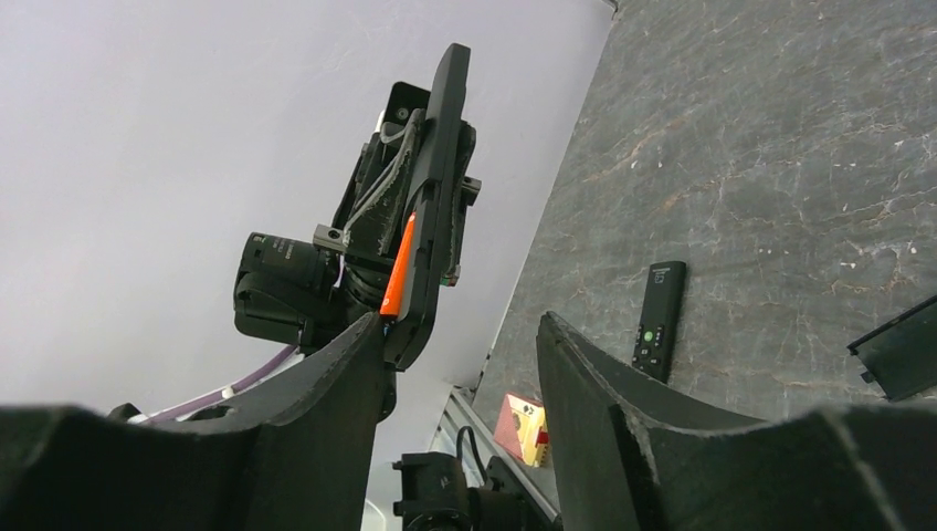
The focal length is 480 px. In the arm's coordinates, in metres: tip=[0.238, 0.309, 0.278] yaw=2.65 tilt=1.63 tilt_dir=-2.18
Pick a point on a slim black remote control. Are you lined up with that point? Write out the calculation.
Slim black remote control: pixel (655, 342)
Spot straight below the gripper: (461, 320)
Offset right in the picture ≈ -0.112 m (measured in the arm's xy plane; from this camera angle, the point appears right of the landing spot)
Offset up in the picture ≈ 0.163 m (measured in the arm's xy plane; from this camera angle, the point appears below the landing spot)
Picture right, in the arm's axes = (cos(yaw), sin(yaw)) = (cos(2.65), sin(2.65)) = (-0.882, 0.472)
Picture up, in the arm's axes = (-sin(yaw), cos(yaw)) = (-0.472, -0.882)
Move = offset right × picture right + offset up × picture up = -0.112 × (-0.882, 0.472) + 0.163 × (-0.472, -0.882) = (0.022, -0.197) m
Target = tip + move = (0.238, 0.309) + (0.022, -0.197) = (0.260, 0.112) m
Length of the move = √(0.022² + (-0.197)²) = 0.198 m
Lined up (within 0.02 m)? 0.198 ≥ 0.02, so no
